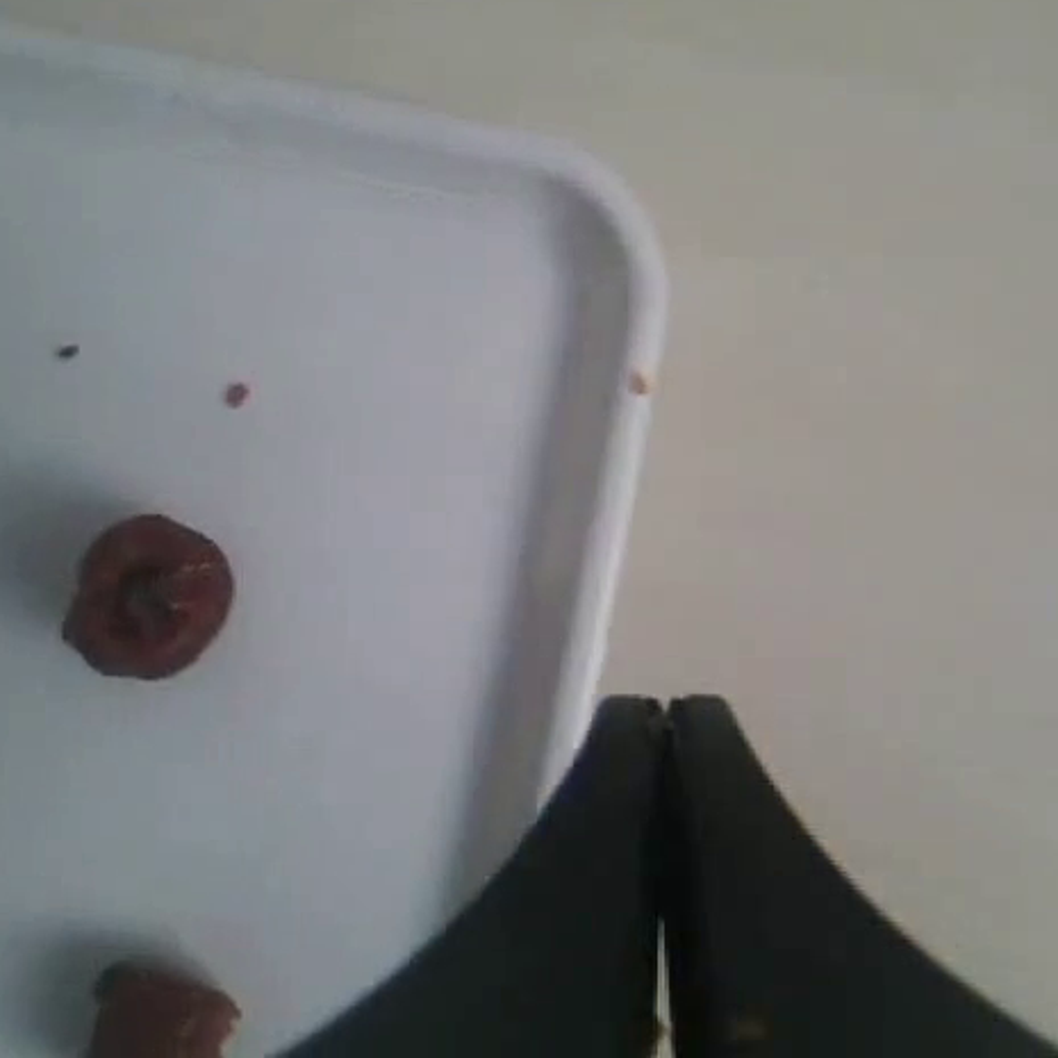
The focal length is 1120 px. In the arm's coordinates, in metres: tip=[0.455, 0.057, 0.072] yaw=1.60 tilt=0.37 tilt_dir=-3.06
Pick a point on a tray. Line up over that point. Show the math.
Tray: at (428, 294)
Spot straight below the gripper: (658, 644)
Gap right in the image ~ -0.046 m
Gap up in the image ~ 0.066 m
Image right, in the arm's axes = (cos(yaw), sin(yaw)) = (cos(1.60), sin(1.60)) = (-0.029, 1.000)
Image up, in the arm's axes = (-sin(yaw), cos(yaw)) = (-1.000, -0.029)
Move = gap right * image right + gap up * image up = -0.046 * (-0.029, 1.000) + 0.066 * (-1.000, -0.029) = (-0.065, -0.048) m
Goal = tip + move = (0.455, 0.057) + (-0.065, -0.048) = (0.390, 0.009) m
Length of the move = sqrt((-0.065)**2 + (-0.048)**2) = 0.081 m
Already lined up (within 0.02 m)? 0.081 >= 0.02, so no
